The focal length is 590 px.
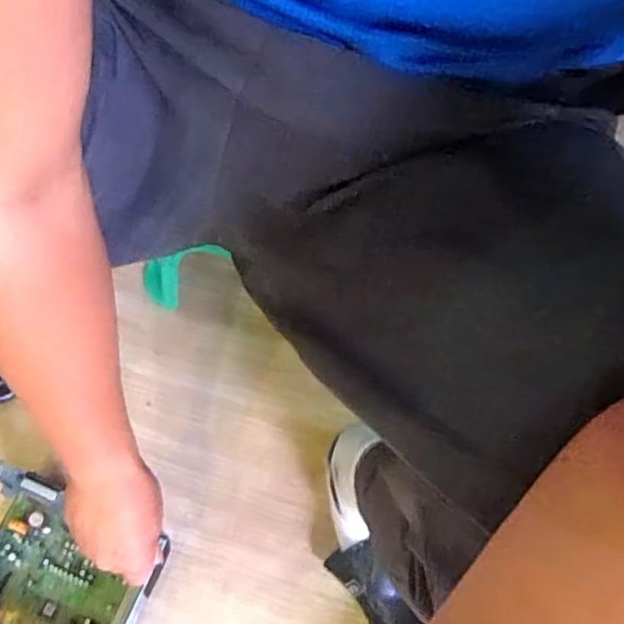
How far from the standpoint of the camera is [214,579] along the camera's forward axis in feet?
1.94

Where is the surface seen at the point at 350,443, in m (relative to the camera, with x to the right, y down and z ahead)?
(0.038, 0.134, 0.600)

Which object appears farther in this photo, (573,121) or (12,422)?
(12,422)

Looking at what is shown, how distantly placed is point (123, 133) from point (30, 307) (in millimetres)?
149

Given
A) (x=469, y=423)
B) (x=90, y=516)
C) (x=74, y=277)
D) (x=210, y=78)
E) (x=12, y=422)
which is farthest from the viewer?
(x=12, y=422)

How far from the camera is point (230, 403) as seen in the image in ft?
2.24

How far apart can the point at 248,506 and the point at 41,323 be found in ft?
1.29

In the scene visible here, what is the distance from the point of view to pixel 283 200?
1.249ft

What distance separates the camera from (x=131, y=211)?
16.18 inches

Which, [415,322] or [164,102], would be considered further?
[164,102]

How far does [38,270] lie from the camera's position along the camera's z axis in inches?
11.68

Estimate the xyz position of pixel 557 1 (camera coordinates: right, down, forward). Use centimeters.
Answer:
(10.2, -13.1, 29.4)

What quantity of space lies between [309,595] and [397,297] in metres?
0.40

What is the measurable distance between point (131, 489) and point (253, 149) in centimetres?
25.9

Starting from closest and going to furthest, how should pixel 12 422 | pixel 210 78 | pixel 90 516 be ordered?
pixel 210 78
pixel 90 516
pixel 12 422

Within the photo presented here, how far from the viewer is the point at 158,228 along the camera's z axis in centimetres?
41.2

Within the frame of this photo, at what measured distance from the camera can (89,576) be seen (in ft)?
1.83

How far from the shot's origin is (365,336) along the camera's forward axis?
330mm

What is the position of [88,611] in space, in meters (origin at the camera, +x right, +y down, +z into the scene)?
(-0.227, 0.305, 0.544)

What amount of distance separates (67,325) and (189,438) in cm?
36.1

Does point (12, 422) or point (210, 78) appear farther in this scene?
point (12, 422)

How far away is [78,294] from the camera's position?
32.7 centimetres

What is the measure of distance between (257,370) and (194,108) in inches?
14.88
